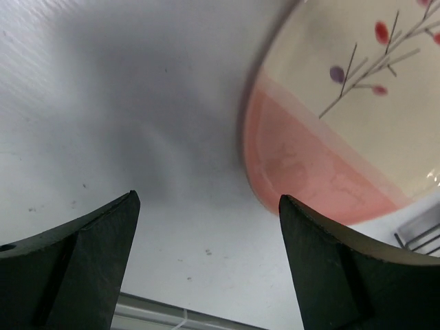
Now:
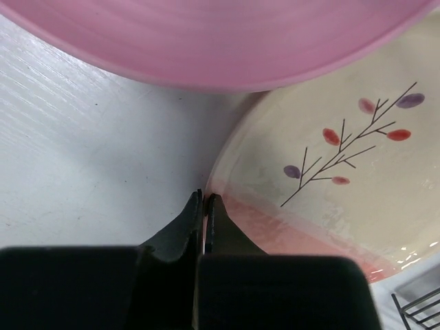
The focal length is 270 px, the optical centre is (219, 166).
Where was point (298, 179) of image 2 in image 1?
[341, 85]
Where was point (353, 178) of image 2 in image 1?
[392, 89]
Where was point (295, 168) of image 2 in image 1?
[341, 71]
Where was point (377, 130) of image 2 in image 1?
[427, 29]
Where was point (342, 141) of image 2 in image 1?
[390, 41]
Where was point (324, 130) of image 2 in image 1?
[377, 23]
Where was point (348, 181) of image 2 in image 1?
[386, 93]
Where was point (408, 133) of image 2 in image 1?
out of view
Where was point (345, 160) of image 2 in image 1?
[389, 65]
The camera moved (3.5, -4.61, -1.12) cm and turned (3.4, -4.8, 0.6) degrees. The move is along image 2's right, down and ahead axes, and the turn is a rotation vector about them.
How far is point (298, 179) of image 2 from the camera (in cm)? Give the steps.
Match in image 1: (341, 85)
Lens distortion: small
With the camera's turn undone = (341, 85) rotated by (-3.4, 4.8, -0.6) degrees = (366, 98)
Shift in y = 98 − 179 = -81 px
Pixels from centre = 98 − 166 = -68 px
Depth = (focal length × move down − pixels from centre × move ahead) ÷ shift = (270 × (-4.61) − (-68) × (-1.12)) ÷ (-81) = (-1244.7 − 76.16) ÷ (-81) = -1320.86 ÷ (-81) = 16.3 cm
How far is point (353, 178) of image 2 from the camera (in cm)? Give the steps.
Match in image 1: (392, 89)
Lens distortion: small
With the camera's turn undone = (392, 89) rotated by (-3.4, 4.8, -0.6) degrees = (422, 100)
Shift in y = 100 − 178 = -78 px
Pixels from centre = 100 − 166 = -66 px
Depth = (focal length × move down − pixels from centre × move ahead) ÷ shift = (270 × (-4.61) − (-66) × (-1.12)) ÷ (-78) = (-1244.7 − 73.92) ÷ (-78) = -1318.62 ÷ (-78) = 16.9 cm
